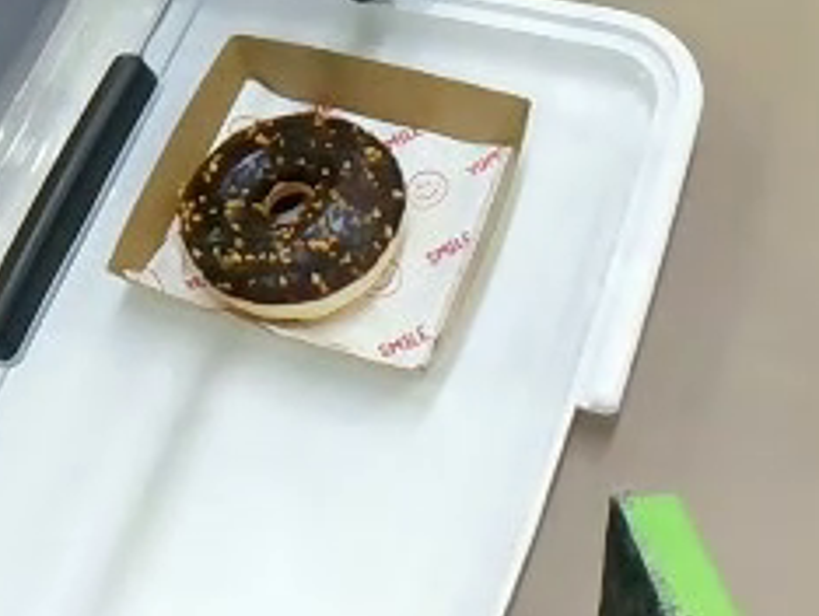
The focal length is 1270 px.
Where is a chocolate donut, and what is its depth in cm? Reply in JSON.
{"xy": [292, 215], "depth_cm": 51.3}
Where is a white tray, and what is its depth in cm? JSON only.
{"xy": [215, 551], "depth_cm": 46.9}
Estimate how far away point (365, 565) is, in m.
0.452
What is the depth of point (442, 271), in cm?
50.7
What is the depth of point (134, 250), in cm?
52.5
